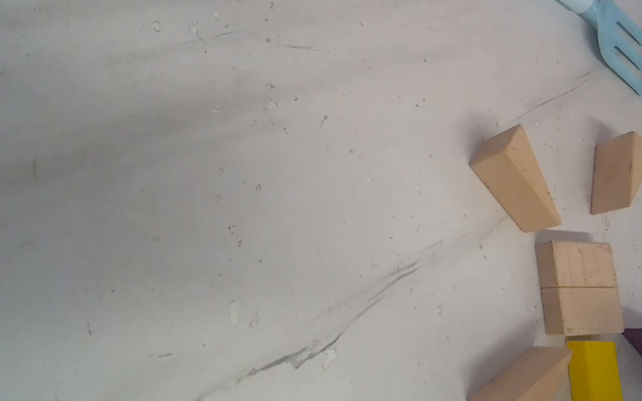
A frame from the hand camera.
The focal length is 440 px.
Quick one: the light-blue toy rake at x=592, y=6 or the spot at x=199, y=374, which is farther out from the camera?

light-blue toy rake at x=592, y=6

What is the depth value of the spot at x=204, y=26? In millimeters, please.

244

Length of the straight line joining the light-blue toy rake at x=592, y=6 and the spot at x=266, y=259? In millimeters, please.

347

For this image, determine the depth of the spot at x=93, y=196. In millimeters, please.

200

